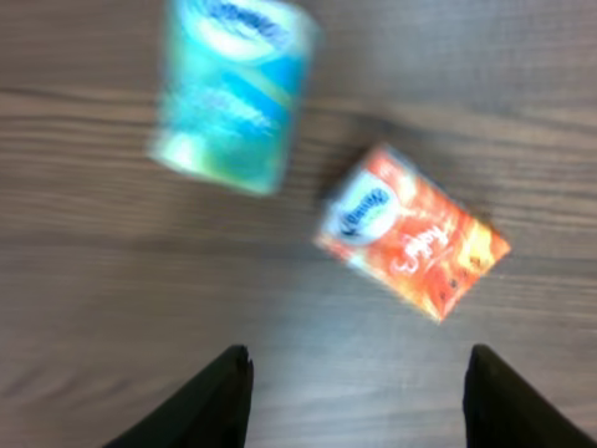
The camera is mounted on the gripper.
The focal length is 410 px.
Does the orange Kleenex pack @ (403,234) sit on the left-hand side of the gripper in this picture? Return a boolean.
False
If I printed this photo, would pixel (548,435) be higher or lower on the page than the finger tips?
Lower
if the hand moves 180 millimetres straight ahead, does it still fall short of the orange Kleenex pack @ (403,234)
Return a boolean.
False
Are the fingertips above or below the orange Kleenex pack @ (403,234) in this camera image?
Below
